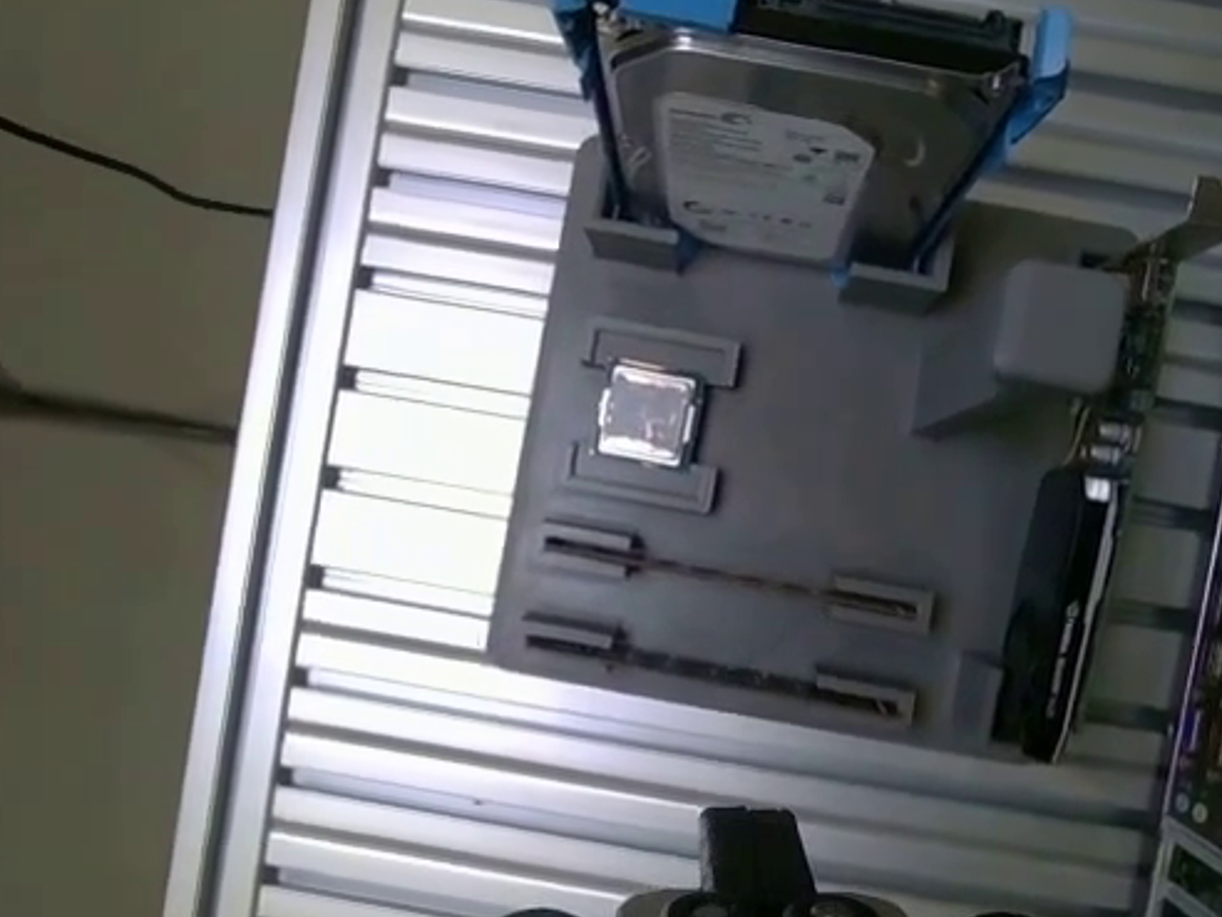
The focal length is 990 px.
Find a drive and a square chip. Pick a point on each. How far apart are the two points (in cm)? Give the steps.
Drive: pixel (753, 142), depth ≈ 27.1 cm
Square chip: pixel (644, 416), depth ≈ 36.0 cm
Difference in the image plane ≈ 7.3 cm
Depth difference = 36.0 - 27.1 = 8.9 cm
Distance = √(difference in the image plane² + depth difference²) = √(7.3² + 8.9²) = 11.5 cm
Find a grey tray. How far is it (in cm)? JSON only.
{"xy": [878, 465], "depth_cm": 36.9}
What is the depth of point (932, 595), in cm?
34.8
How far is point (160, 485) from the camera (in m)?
1.192
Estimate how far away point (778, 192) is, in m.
0.301
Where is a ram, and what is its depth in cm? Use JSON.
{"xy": [731, 577], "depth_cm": 36.9}
